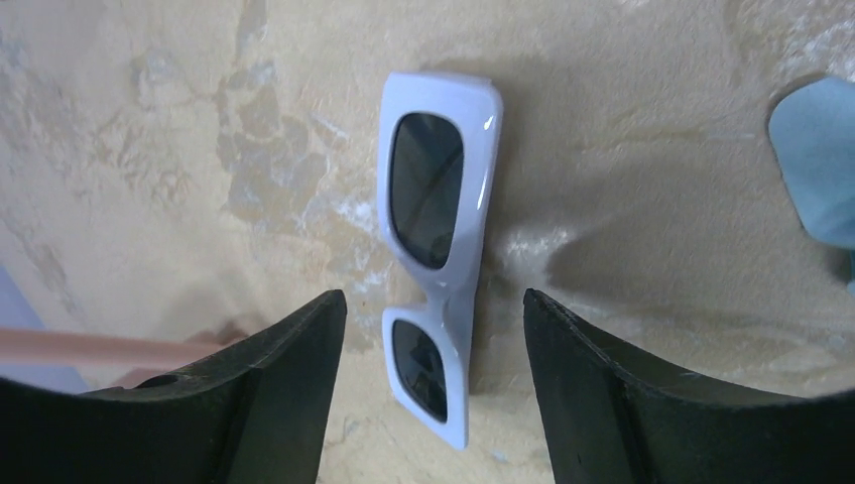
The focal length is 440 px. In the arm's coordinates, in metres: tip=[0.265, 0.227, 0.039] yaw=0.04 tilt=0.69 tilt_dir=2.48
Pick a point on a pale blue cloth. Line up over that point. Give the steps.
Pale blue cloth: at (812, 121)
Going straight down, the gripper lands at: (435, 320)
Offset right in the picture ≈ 0.089 m
Offset up in the picture ≈ 0.069 m
Picture right, in the arm's axes = (cos(yaw), sin(yaw)) = (cos(0.04), sin(0.04)) = (0.999, 0.040)
Picture up, in the arm's axes = (-sin(yaw), cos(yaw)) = (-0.040, 0.999)
Move = offset right × picture right + offset up × picture up = 0.089 × (0.999, 0.040) + 0.069 × (-0.040, 0.999) = (0.086, 0.072) m
Goal = tip + move = (0.265, 0.227) + (0.086, 0.072) = (0.351, 0.299) m
Length of the move = √(0.086² + 0.072²) = 0.112 m
Lined up already (within 0.02 m)? 0.112 ≥ 0.02, so no
